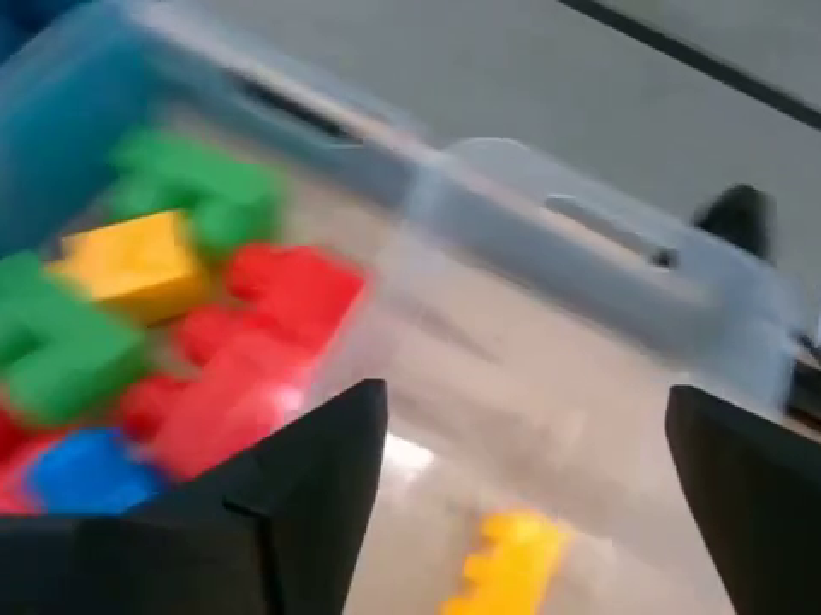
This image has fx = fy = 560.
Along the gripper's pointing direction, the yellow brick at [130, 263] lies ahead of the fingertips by 11 cm.
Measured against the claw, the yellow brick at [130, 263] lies left.
